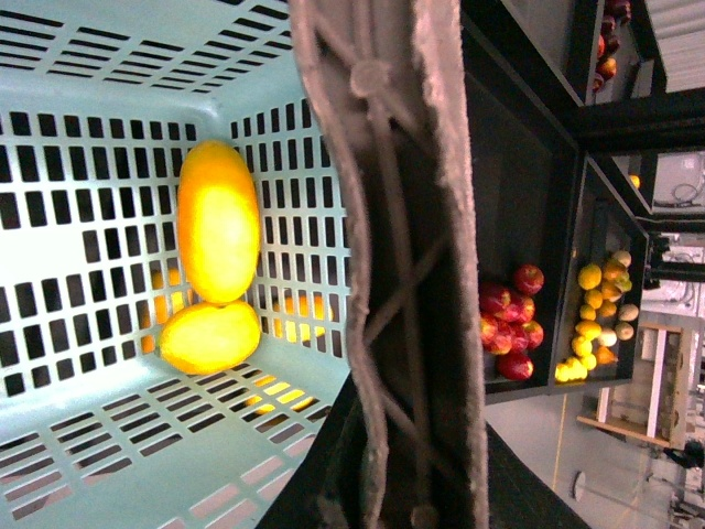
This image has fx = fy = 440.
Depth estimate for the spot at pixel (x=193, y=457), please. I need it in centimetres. Roughly 24.3 cm
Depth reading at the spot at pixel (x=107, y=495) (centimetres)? Roughly 21.9 cm
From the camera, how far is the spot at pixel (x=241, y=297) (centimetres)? Roughly 34.7 cm
